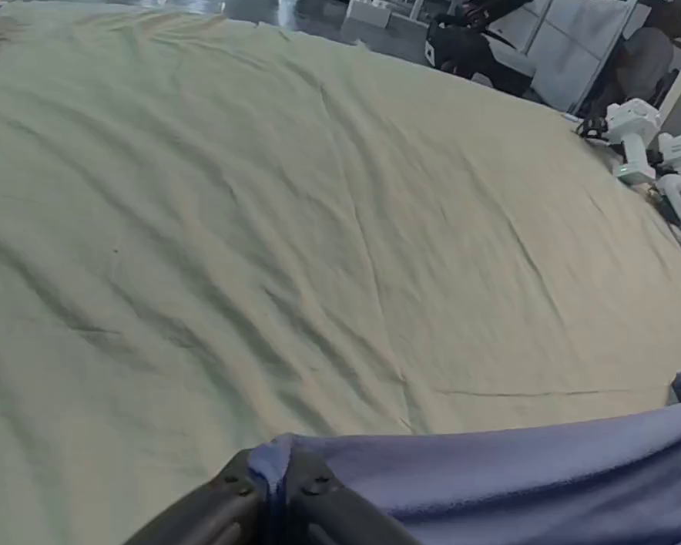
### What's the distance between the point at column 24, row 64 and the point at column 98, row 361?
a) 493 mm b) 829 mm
a

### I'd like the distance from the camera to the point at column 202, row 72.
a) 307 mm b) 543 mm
b

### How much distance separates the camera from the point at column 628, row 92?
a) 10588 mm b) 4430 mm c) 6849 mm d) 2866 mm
d

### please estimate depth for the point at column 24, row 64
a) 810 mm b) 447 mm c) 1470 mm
b

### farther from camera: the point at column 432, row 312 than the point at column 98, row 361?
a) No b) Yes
b

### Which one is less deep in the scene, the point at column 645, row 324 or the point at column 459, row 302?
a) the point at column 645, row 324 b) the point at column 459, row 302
b

